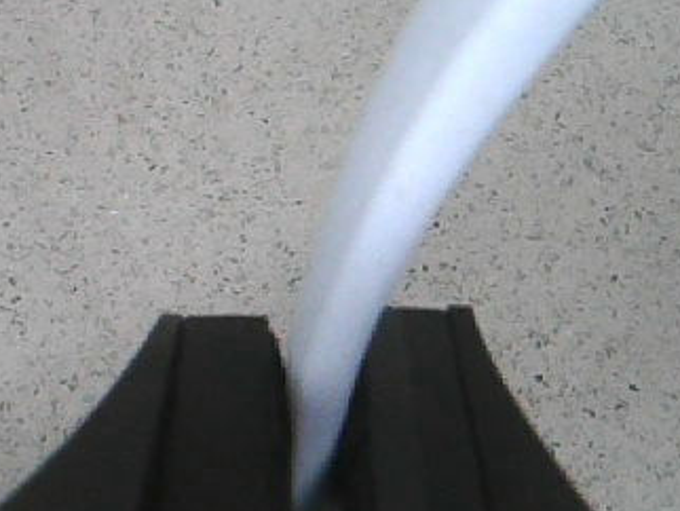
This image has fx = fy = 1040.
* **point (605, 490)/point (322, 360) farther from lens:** Point (605, 490).
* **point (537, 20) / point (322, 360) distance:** 4.0 centimeters.
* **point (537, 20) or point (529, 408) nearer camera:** Point (537, 20).
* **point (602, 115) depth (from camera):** 36.9 centimeters.
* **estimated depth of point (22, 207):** 35.4 centimeters.
